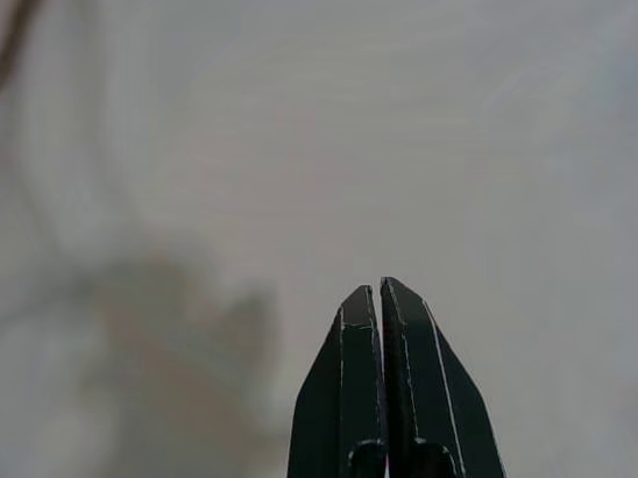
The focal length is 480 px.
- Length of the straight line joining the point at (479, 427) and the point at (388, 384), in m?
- 0.019 m.
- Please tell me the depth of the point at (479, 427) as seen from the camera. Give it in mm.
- 68 mm.
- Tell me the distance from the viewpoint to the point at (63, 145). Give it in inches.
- 10.6 in.
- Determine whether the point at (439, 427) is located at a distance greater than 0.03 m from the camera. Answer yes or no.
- Yes.
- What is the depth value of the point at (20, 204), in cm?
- 25.4 cm.
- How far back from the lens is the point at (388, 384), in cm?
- 8.3 cm.
